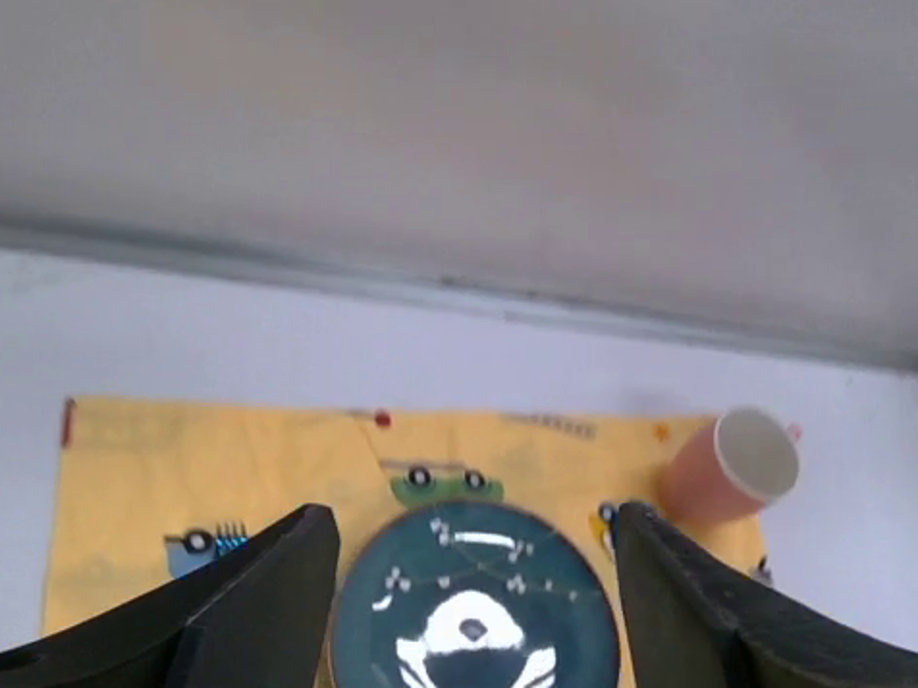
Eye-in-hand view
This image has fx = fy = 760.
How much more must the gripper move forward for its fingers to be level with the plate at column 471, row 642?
146mm.
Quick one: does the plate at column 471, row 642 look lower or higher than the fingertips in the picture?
Lower.
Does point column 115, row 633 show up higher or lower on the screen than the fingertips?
Lower.
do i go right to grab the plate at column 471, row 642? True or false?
False.
